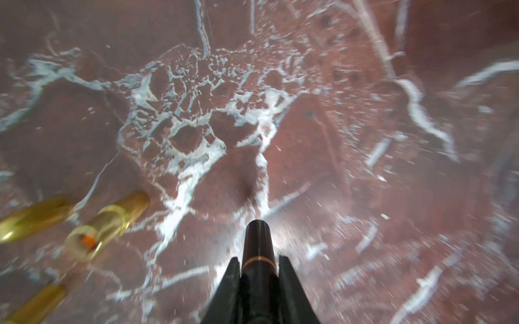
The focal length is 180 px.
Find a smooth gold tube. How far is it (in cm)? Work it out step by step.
Position in the image: (89, 238)
Endpoints: (98, 212), (117, 235)
Span in the image = √((117 - 98)² + (235 - 212)²) = 30 px
Physical span ≈ 1.7 cm
Depth = focal length × physical span / span in the image = 180 × 1.7 / 30 = 10.2 cm
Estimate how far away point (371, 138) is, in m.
0.179
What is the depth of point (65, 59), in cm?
13.2
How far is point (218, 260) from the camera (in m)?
0.171
